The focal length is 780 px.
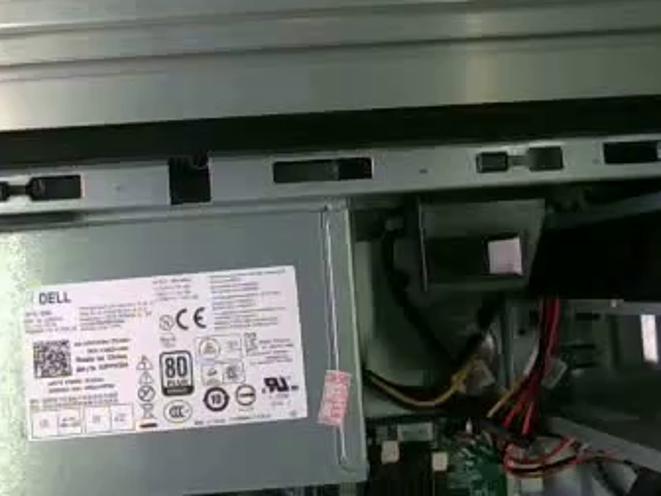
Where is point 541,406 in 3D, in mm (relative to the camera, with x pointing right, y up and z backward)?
(88, -67, -343)

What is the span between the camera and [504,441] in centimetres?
34.4

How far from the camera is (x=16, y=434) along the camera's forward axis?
0.203 metres

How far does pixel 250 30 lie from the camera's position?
15.05 inches

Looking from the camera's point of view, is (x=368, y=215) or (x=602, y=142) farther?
(x=368, y=215)

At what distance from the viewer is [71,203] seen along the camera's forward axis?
20.0cm

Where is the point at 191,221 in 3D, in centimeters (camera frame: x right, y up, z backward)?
(-3.9, 0.7, -21.4)

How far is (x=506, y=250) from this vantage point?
0.234m

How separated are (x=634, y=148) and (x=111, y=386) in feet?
0.522

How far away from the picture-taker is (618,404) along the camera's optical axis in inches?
14.12

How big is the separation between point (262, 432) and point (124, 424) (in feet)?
0.125

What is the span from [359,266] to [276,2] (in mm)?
136

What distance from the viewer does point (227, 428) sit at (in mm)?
213

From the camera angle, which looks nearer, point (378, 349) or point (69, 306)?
point (69, 306)

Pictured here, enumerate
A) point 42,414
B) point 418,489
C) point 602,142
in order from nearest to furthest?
point 42,414, point 602,142, point 418,489

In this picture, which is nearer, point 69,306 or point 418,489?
point 69,306

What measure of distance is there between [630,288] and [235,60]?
0.205m

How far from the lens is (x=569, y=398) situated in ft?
1.199

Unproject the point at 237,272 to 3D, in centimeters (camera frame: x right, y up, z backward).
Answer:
(-2.6, -0.7, -21.6)

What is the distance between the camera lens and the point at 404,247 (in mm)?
379

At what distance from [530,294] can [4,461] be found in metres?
0.240

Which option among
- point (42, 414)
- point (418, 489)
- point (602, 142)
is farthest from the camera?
point (418, 489)
